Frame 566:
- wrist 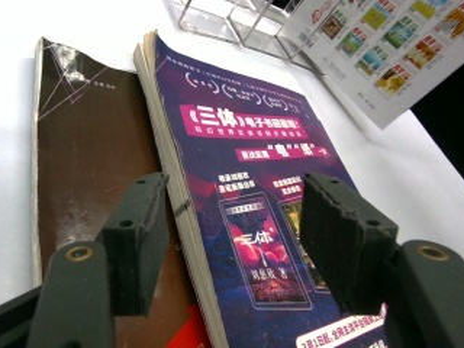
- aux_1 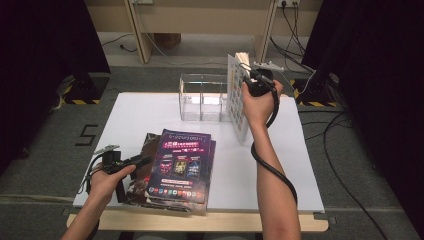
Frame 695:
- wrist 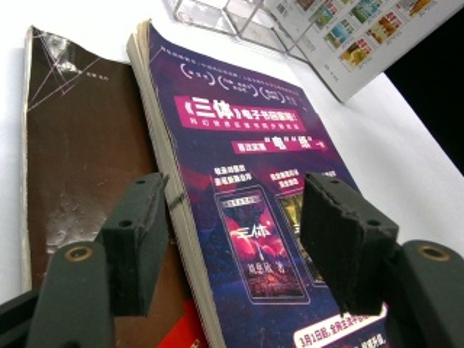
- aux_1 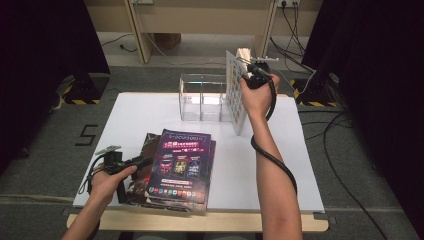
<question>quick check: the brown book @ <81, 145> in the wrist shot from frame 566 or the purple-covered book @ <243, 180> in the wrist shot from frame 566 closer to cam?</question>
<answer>the brown book</answer>
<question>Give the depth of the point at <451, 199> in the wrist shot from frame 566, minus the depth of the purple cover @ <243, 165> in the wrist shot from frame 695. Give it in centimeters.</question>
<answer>26.4 cm</answer>
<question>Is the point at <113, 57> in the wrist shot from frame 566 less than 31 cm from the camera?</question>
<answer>yes</answer>
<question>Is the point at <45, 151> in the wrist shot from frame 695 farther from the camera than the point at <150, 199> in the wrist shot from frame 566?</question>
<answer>yes</answer>
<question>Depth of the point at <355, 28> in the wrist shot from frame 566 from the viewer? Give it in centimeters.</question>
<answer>39.0 cm</answer>
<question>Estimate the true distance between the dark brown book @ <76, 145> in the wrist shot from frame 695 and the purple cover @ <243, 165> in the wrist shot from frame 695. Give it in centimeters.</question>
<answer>9.7 cm</answer>
